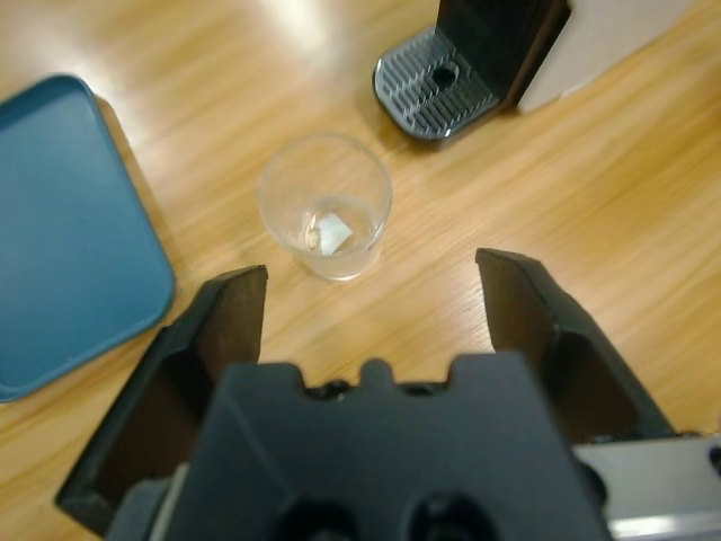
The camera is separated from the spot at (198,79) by 11.0 in.
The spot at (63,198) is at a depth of 10.3 in.
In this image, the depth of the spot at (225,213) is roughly 10.3 in.
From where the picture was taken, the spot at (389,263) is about 10.1 in away.
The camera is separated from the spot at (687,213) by 10.2 in.
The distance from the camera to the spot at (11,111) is 10.6 in.
